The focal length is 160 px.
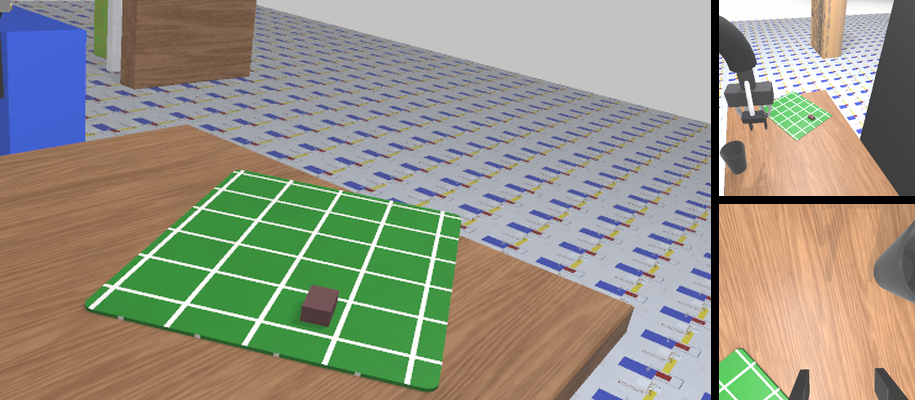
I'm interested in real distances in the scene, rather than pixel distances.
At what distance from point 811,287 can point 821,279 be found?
0.055ft

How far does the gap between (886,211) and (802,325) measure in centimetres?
18.5

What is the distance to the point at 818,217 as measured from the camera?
7.91 inches

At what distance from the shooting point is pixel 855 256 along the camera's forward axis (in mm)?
203

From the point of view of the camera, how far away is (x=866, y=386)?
0.222m

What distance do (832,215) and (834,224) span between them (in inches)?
0.45

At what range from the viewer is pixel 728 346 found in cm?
23.1

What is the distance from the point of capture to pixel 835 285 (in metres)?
0.209

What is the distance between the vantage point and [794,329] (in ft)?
0.724

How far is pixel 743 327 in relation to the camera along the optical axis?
22.6 centimetres

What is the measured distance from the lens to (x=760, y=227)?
20.8 cm

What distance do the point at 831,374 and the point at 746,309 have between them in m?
0.149

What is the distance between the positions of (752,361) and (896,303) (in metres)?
0.216

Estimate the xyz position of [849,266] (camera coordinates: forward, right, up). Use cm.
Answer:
(20.5, 4.3, 4.6)

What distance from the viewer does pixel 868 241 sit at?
7.84 inches

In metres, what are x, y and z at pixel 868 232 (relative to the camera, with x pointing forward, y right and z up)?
(0.198, 0.066, 0.089)

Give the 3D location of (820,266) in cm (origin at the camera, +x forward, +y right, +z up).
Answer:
(20.8, 0.4, 4.7)
